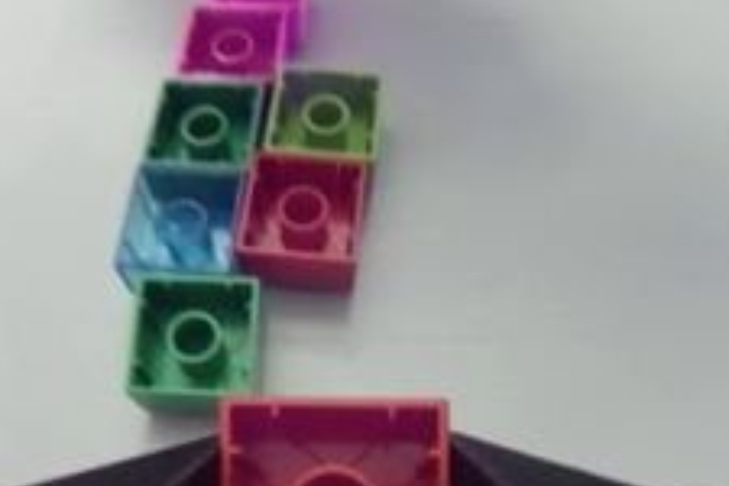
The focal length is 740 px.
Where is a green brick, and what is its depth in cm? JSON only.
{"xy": [192, 364], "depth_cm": 17.5}
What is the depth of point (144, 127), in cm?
23.4
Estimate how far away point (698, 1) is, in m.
0.27
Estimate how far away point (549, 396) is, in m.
0.20
